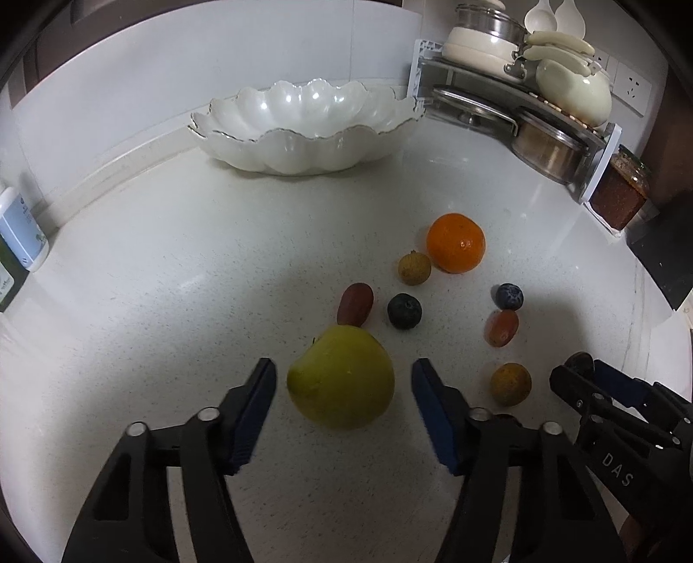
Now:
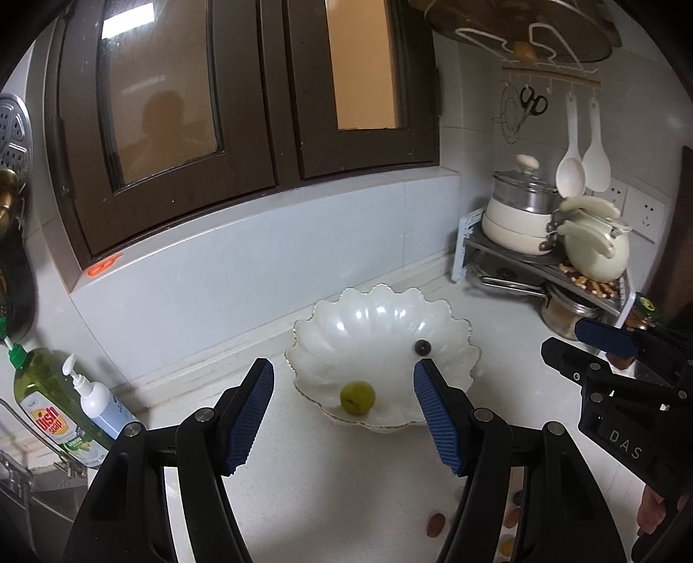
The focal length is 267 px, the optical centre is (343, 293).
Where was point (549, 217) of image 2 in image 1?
[516, 46]
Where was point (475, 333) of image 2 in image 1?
[429, 136]
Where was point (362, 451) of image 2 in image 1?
[257, 205]
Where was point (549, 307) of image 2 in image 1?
[521, 135]
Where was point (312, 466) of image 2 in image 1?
[189, 225]
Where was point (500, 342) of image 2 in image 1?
[461, 148]
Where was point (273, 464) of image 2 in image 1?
[148, 232]
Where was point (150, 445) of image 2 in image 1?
on the gripper
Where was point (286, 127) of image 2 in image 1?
out of view
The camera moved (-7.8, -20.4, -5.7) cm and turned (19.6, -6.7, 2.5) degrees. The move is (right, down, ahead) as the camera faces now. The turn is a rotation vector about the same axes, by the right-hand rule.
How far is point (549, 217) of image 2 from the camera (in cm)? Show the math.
In image 1: (516, 46)
Lens distortion: too large to triangulate
Depth by eye ~ 38.8 cm
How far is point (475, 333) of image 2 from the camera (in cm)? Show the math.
In image 1: (429, 136)
Lens distortion: too large to triangulate
Depth by eye ~ 46.5 cm
